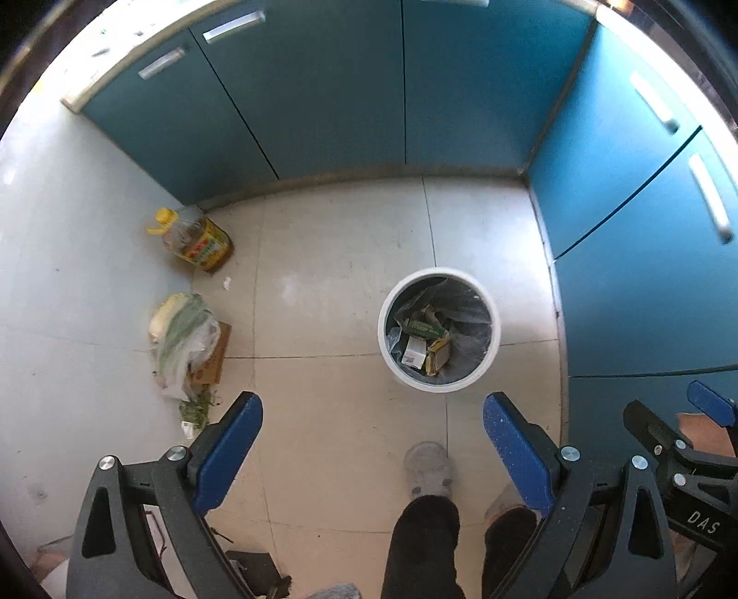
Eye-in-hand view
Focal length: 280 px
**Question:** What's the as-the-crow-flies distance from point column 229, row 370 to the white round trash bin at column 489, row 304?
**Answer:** Somewhere around 787 millimetres.

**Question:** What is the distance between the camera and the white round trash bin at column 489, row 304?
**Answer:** 520 millimetres.

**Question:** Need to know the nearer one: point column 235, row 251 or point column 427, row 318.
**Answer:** Should be point column 427, row 318.

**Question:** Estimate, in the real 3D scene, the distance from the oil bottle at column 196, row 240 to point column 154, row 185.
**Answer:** Around 287 millimetres.

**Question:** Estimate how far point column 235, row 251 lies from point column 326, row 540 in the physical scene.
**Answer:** That's roughly 1040 millimetres.

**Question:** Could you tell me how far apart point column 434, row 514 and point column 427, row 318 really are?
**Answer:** They're about 455 millimetres apart.

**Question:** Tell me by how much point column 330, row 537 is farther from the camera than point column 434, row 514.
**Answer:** Roughly 198 millimetres farther from the camera.

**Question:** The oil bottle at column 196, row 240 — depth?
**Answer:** Approximately 726 millimetres.

